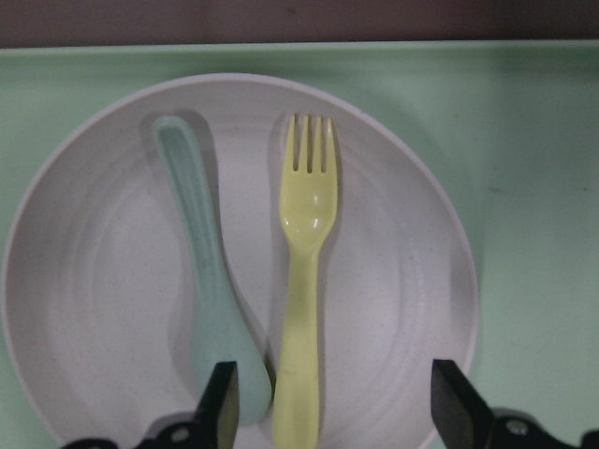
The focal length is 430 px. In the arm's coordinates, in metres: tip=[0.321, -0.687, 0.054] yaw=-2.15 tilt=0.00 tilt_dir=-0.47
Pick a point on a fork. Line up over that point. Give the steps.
Fork: at (309, 178)
Going straight down, the gripper lands at: (327, 339)
Offset right in the picture ≈ -0.007 m
Offset up in the picture ≈ 0.075 m
Picture right, in the arm's axes = (cos(yaw), sin(yaw)) = (cos(-2.15), sin(-2.15)) = (-0.547, -0.837)
Picture up, in the arm's axes = (-sin(yaw), cos(yaw)) = (0.837, -0.547)
Move = offset right · picture right + offset up · picture up = -0.007 · (-0.547, -0.837) + 0.075 · (0.837, -0.547) = (0.067, -0.035) m
Goal = tip + move = (0.321, -0.687) + (0.067, -0.035) = (0.388, -0.722) m
Distance to move = √(0.067² + (-0.035)²) = 0.076 m
Lined up already (within 0.02 m)? 0.076 ≥ 0.02, so no
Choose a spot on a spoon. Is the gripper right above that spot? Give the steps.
Spoon: at (221, 339)
Going straight down, the gripper lands at: (327, 339)
Offset right in the picture ≈ -0.049 m
Offset up in the picture ≈ 0.002 m
Picture right, in the arm's axes = (cos(yaw), sin(yaw)) = (cos(-2.15), sin(-2.15)) = (-0.547, -0.837)
Picture up, in the arm's axes = (-sin(yaw), cos(yaw)) = (0.837, -0.547)
Move = offset right · picture right + offset up · picture up = -0.049 · (-0.547, -0.837) + 0.002 · (0.837, -0.547) = (0.028, 0.040) m
Goal = tip + move = (0.321, -0.687) + (0.028, 0.040) = (0.349, -0.647) m
Distance to move = √(0.028² + 0.040²) = 0.049 m
Lined up (within 0.02 m)? 0.049 ≥ 0.02, so no
